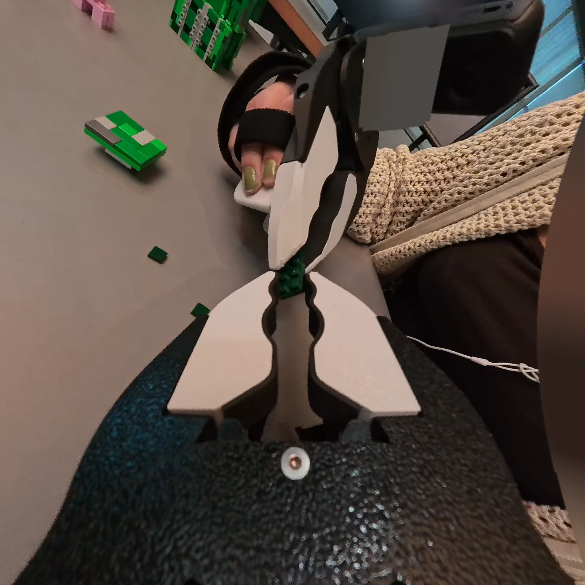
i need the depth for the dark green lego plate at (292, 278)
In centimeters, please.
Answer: 13.6 cm.
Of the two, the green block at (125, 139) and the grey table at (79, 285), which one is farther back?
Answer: The green block.
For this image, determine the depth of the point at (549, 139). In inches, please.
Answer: 8.7 in.
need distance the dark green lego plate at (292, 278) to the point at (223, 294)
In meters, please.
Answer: 0.055 m.
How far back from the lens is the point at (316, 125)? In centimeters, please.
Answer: 12.8 cm.
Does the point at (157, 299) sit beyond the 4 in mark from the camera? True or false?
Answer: True.
